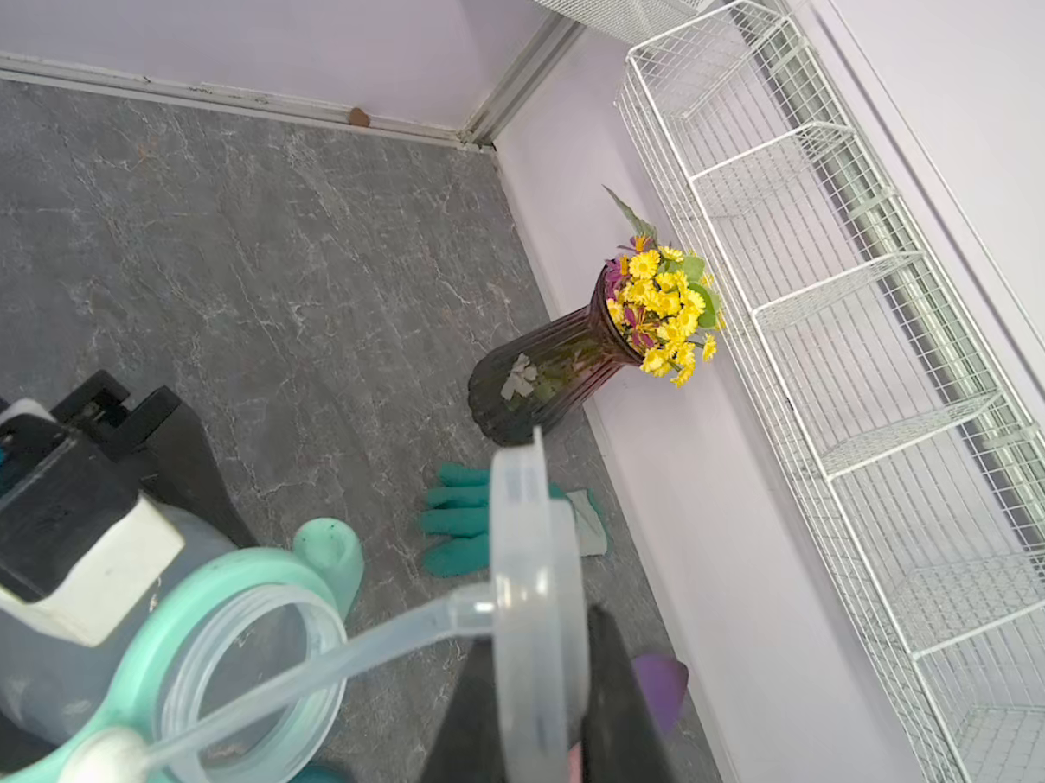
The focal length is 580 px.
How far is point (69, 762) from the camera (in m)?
0.14
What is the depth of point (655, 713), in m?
0.58
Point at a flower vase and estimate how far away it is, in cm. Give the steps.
Pixel: (546, 370)
Endpoints: (529, 333), (578, 404)
Size in pixels = √((578 - 529)² + (404 - 333)²) = 86 px
Actual size ≈ 7.9 cm
Distance = focal length · actual size / size in pixels = 580 · 7.9 / 86 = 53.3 cm
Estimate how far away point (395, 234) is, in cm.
64.9
